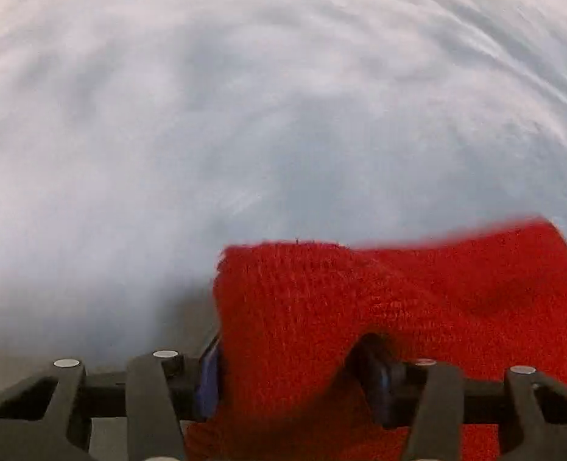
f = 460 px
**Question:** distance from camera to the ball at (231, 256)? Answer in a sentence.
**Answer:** I can't spot any ball.

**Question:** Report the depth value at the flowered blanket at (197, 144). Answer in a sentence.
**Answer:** I can't spot any flowered blanket.

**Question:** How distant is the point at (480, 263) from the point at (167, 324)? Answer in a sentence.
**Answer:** The distance of the point at (167, 324) from the point at (480, 263) is about 16.1 cm.

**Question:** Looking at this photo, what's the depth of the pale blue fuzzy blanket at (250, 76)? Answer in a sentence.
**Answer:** The z-distance from the camera to the pale blue fuzzy blanket at (250, 76) is 29.7 cm.

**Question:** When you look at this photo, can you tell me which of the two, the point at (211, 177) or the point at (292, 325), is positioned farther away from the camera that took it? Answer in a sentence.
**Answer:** Between the point at (292, 325) and the point at (211, 177), the one that lies farther from the camera is the point at (211, 177).

